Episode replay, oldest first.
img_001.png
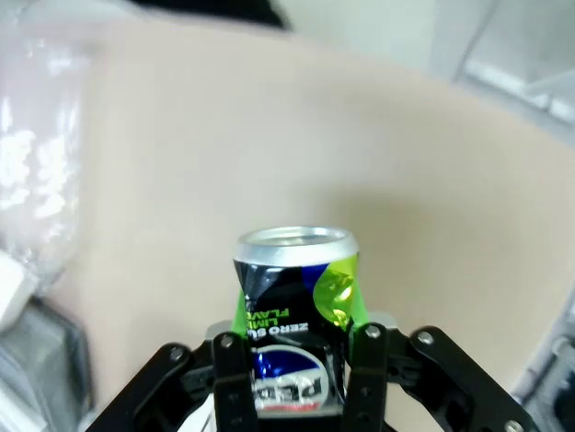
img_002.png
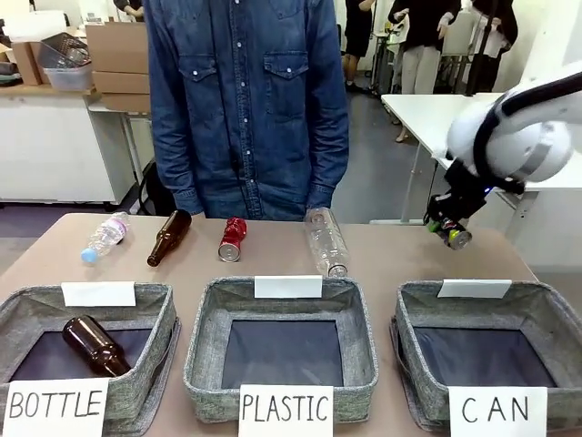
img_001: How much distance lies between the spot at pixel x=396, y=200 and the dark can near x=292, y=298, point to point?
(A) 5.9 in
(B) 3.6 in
A

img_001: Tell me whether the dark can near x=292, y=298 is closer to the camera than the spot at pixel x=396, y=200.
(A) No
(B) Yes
B

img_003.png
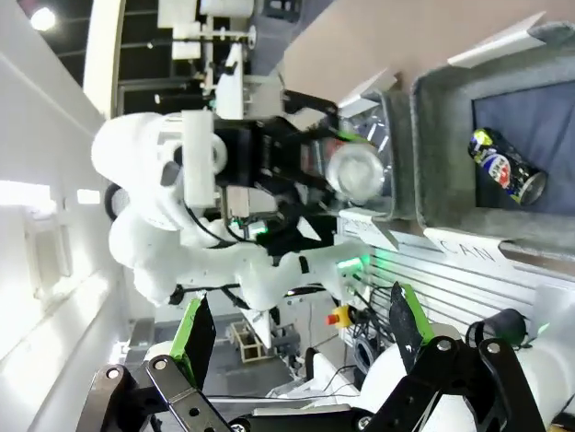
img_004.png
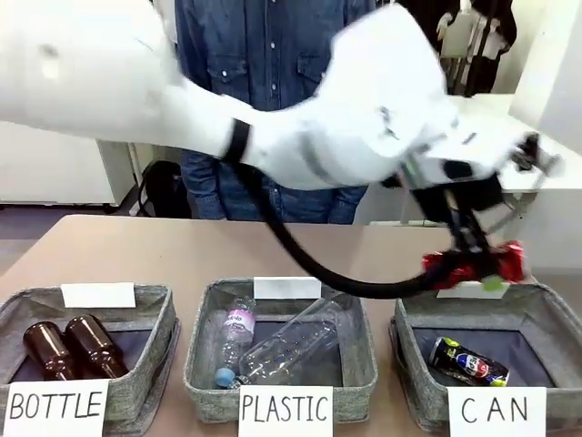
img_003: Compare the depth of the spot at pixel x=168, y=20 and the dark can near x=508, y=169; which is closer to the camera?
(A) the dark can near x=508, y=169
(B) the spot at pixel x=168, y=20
A

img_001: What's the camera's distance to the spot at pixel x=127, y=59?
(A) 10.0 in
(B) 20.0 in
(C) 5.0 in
A

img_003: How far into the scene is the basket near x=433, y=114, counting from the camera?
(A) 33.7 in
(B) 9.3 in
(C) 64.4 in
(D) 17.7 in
D

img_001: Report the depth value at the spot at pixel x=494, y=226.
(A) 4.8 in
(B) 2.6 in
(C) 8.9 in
C

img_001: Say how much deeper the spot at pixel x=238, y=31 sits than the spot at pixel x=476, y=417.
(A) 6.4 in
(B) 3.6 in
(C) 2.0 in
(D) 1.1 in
A

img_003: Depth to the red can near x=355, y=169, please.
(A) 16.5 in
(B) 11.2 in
B

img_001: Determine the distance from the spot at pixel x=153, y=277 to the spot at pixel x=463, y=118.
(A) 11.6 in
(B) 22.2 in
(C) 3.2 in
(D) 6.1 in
A

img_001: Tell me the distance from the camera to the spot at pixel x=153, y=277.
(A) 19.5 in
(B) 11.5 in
B

